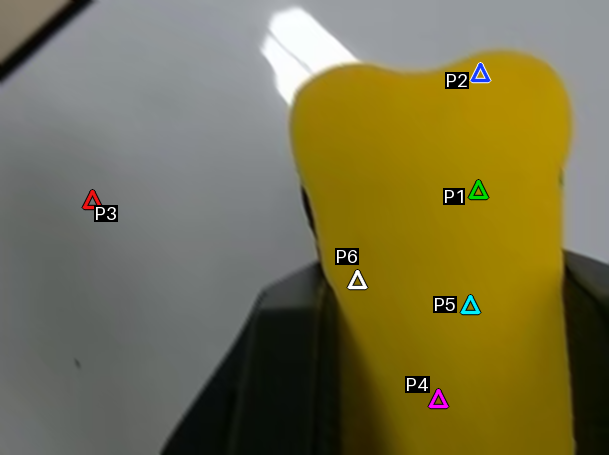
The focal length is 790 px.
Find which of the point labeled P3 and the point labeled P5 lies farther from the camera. The more distant is the point labeled P3.
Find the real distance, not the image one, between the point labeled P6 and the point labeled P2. The distance is about 0.030 m.
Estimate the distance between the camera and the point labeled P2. Roughly 0.095 m.
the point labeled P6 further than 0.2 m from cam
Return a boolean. False
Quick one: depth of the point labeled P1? It's 0.091 m away.
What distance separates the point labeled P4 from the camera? I'd estimate 0.087 m.
